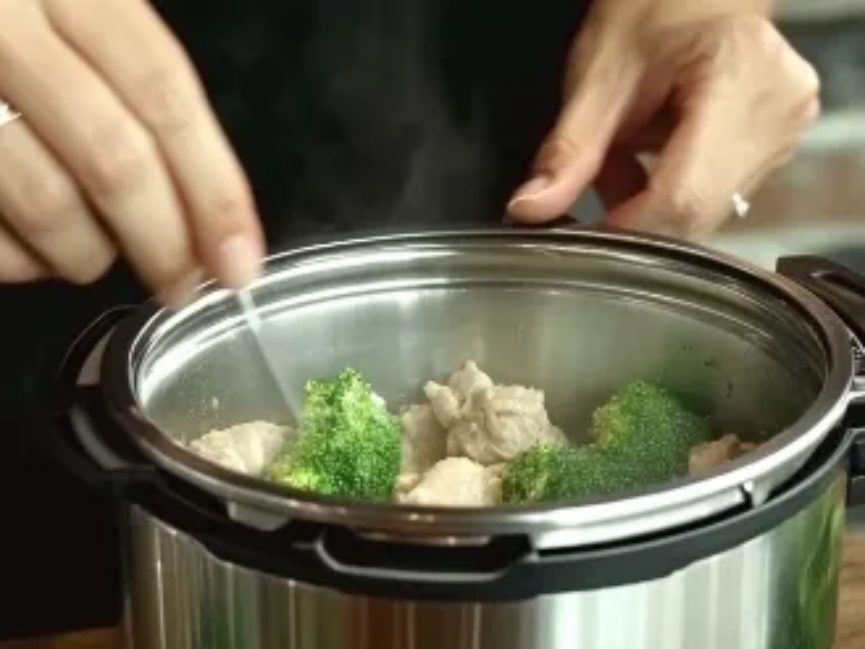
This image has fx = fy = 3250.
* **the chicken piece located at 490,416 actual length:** 4 cm
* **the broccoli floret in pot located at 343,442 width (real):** 4 cm
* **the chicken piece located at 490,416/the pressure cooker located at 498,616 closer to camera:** the pressure cooker
